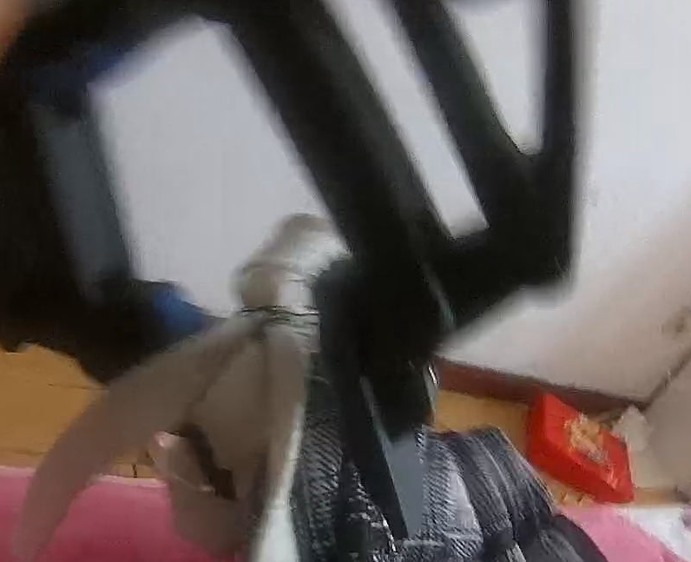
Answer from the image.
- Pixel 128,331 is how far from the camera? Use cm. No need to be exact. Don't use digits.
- Twelve centimetres.
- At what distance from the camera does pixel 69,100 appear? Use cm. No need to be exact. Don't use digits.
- Ten centimetres.
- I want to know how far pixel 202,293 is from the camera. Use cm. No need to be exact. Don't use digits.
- One hundred centimetres.
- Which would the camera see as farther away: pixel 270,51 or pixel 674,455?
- Pixel 674,455.
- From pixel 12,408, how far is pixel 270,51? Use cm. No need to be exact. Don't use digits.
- Eighty-three centimetres.
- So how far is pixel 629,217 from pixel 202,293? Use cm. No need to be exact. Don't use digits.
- Eighty centimetres.
